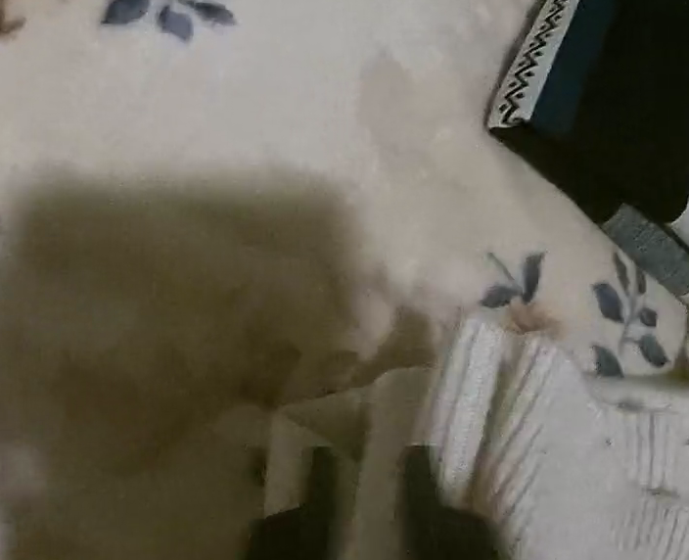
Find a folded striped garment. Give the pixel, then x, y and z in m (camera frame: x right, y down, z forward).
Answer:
(670, 101), at (0.151, -0.085, 0.242)

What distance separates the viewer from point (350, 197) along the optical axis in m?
0.203

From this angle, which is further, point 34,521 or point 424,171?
point 424,171

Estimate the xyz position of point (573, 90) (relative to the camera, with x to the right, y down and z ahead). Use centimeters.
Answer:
(9.3, -7.8, 22.5)

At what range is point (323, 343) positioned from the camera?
0.186 meters

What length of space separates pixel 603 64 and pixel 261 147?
0.495 ft

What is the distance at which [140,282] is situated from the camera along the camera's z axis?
0.542ft

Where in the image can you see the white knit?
[604,475]

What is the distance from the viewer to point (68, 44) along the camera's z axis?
17.0 cm

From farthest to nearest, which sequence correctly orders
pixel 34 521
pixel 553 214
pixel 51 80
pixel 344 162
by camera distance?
pixel 553 214
pixel 344 162
pixel 51 80
pixel 34 521

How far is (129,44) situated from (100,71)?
1.5 cm

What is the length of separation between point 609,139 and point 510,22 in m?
0.079

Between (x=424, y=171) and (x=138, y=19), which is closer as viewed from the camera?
(x=138, y=19)

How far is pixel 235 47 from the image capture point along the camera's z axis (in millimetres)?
197

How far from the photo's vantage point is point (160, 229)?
0.563 ft

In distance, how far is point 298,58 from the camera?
20.7 centimetres

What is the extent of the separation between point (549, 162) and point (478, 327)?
12.3 centimetres

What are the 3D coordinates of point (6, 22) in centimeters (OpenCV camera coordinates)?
(-11.1, -8.5, 16.2)

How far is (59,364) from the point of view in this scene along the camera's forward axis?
15.0 cm
